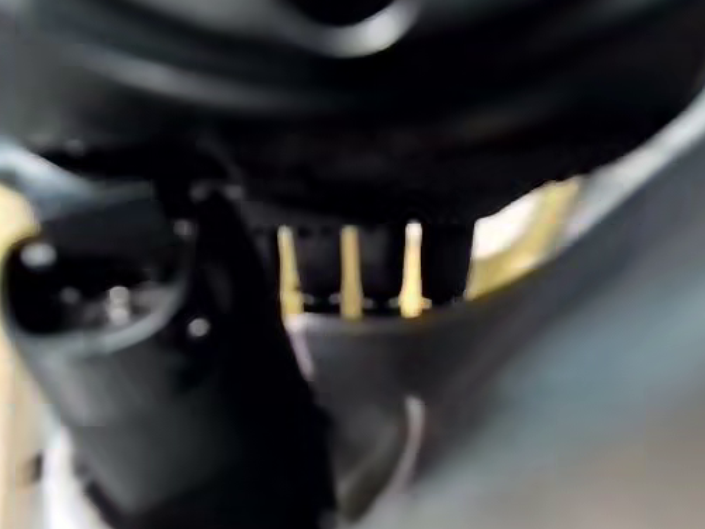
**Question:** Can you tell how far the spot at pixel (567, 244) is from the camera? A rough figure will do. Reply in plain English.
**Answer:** From where the picture was taken, the spot at pixel (567, 244) is about 9 centimetres away.

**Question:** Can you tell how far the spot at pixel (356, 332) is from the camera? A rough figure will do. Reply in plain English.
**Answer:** From where the picture was taken, the spot at pixel (356, 332) is about 11 centimetres away.

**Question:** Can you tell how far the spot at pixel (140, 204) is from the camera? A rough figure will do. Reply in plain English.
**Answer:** From where the picture was taken, the spot at pixel (140, 204) is about 6 centimetres away.

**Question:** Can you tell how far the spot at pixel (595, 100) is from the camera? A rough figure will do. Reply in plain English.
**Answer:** From where the picture was taken, the spot at pixel (595, 100) is about 5 centimetres away.

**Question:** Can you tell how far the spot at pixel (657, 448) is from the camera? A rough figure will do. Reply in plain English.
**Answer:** From where the picture was taken, the spot at pixel (657, 448) is about 5 centimetres away.

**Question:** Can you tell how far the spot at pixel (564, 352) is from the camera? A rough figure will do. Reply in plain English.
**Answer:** From where the picture was taken, the spot at pixel (564, 352) is about 8 centimetres away.

